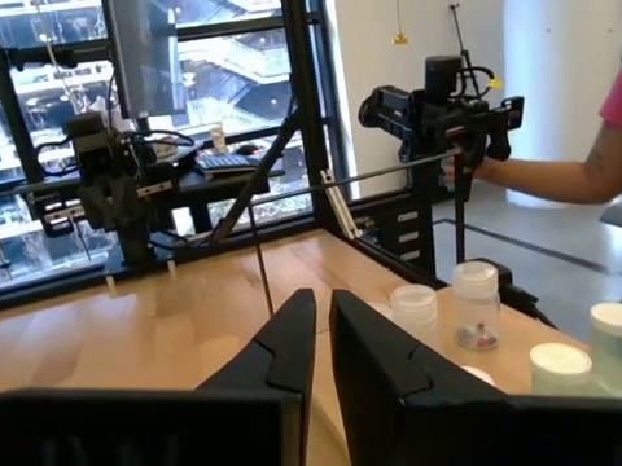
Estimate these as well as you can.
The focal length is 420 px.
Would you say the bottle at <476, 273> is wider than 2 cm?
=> yes
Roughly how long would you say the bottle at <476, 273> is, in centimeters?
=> 6.9 cm
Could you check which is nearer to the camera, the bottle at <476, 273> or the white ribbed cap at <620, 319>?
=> the white ribbed cap
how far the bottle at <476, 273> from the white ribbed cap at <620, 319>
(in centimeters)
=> 9.5 cm
